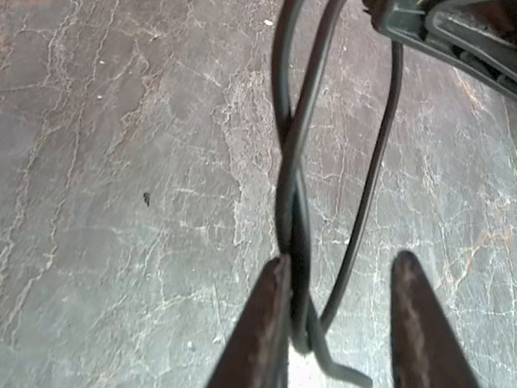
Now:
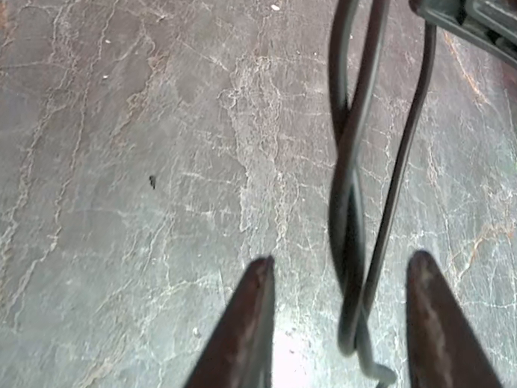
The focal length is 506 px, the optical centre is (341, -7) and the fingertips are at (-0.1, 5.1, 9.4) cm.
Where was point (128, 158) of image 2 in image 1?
[123, 175]
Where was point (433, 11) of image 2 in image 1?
[395, 29]
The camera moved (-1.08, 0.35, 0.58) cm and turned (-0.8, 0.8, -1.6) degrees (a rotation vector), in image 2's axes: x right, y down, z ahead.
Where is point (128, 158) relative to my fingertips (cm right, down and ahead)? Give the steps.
Same point in image 1: (123, 175)
Lens distortion: small
Without the rotation = (123, 175) rotated by (0.8, -0.8, 1.6) degrees = (111, 162)
Parallax in x = 111 − 128 = -17 px
Pixels from centre = 111 − 341 = -230 px
Depth = (focal length × move right − pixels from centre × move ahead) ÷ parallax = (506 × (-1.08) − (-230) × 0.58) ÷ (-17) = (-546.48 − (-133.4)) ÷ (-17) = -413.08 ÷ (-17) = 24.3 cm
Right of the camera ≈ -10.2 cm
Down from the camera ≈ 7.4 cm
From the fingertips = (right, down, depth) − fingertips = (-10.2, 7.4, 24.3) − (-0.1, 5.1, 9.4) = (-10.1, 2.3, 14.9) cm
Between the fingers? no
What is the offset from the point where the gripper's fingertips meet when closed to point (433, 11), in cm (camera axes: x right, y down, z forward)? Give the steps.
Same point in image 1: (395, 29)
Lens distortion: small
Without the rotation = (395, 29) rotated by (0.8, -0.8, 1.6) degrees = (387, 23)
Parallax in x = 387 − 433 = -46 px
Pixels from centre = 387 − 341 = 46 px
Depth = (focal length × move right − pixels from centre × move ahead) ÷ parallax = (506 × (-1.08) − 46 × 0.58) ÷ (-46) = (-546.48 − 26.68) ÷ (-46) = -573.16 ÷ (-46) = 12.5 cm
Right of the camera = (x − centre x) × depth ÷ focal length = (433 − 341) × 12.5 ÷ 506 = 2.3 cm
Down from the camera = (y − centre y) × depth ÷ focal length = (11 − (-7)) × 12.5 ÷ 506 = 0.4 cm
From the fingertips = (right, down, depth) − fingertips = (2.3, 0.4, 12.5) − (-0.1, 5.1, 9.4) = (2.4, -4.7, 3.1) cm
Between the fingers? no
